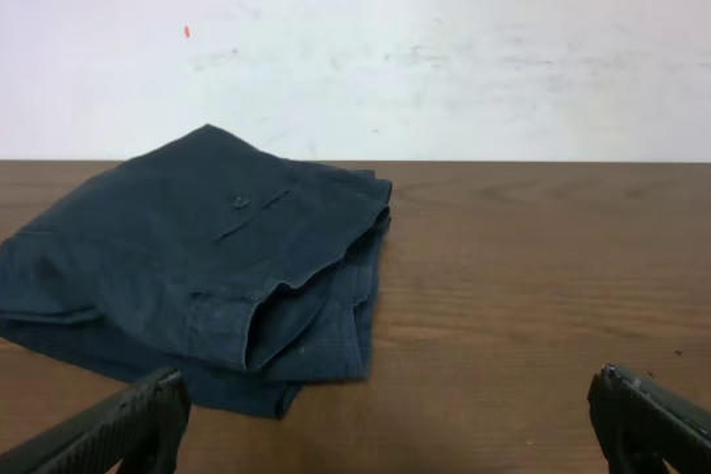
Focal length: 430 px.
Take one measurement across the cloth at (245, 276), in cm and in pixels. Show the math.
Physical span: about 24.7 cm
Opposite edges: (38, 217), (372, 313)
Span in pixels = sqrt((372 - 38)^2 + (313 - 217)^2) = 348 px
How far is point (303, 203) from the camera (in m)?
0.363
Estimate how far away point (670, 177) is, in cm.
60.9
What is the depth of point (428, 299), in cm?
36.8
